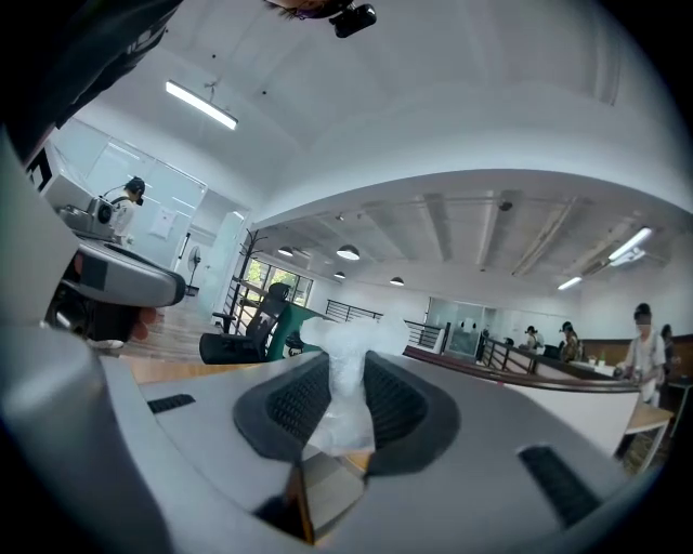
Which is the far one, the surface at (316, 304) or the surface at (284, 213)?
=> The surface at (316, 304).
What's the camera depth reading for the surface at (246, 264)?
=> About 2.02 m.
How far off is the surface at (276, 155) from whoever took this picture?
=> About 2.81 m.
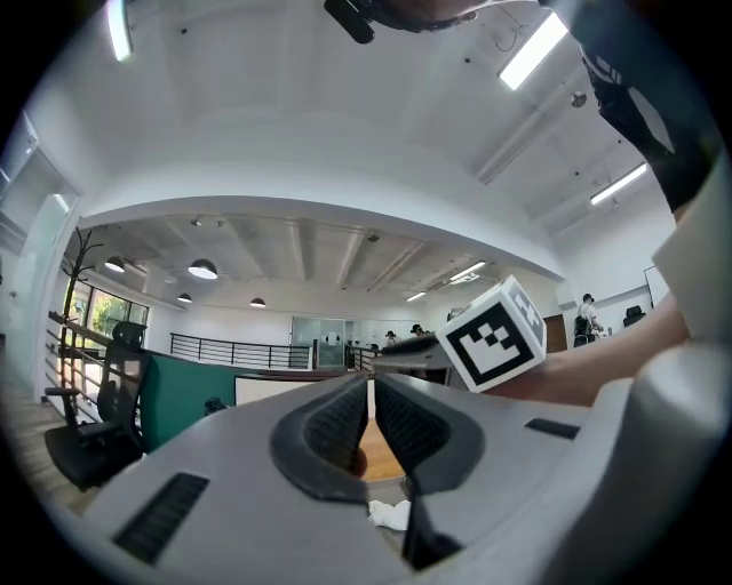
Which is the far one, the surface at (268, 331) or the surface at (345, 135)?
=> The surface at (268, 331).
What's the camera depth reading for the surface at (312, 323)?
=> About 6.09 m.
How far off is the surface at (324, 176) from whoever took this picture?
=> About 1.26 m.
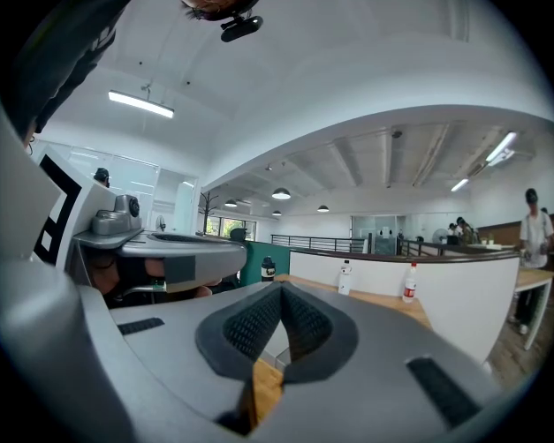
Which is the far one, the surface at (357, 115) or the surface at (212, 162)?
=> The surface at (212, 162).
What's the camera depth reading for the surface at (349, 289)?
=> About 0.71 m.
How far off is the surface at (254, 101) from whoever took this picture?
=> About 2.07 m.
